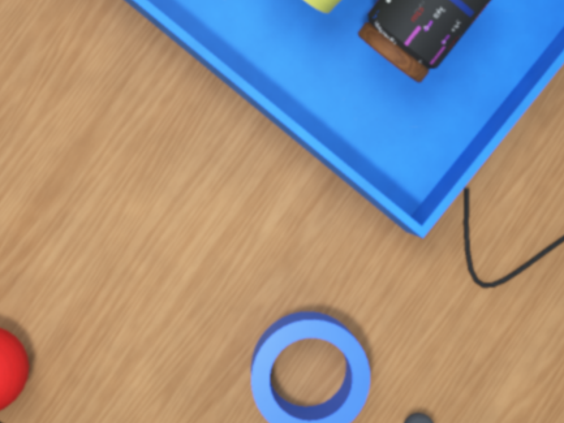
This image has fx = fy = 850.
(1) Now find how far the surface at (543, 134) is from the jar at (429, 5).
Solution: 0.210m
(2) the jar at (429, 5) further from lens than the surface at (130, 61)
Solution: no
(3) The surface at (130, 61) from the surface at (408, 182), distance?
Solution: 0.289m
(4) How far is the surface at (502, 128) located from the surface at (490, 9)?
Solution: 0.140m
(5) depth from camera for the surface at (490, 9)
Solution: 0.819m
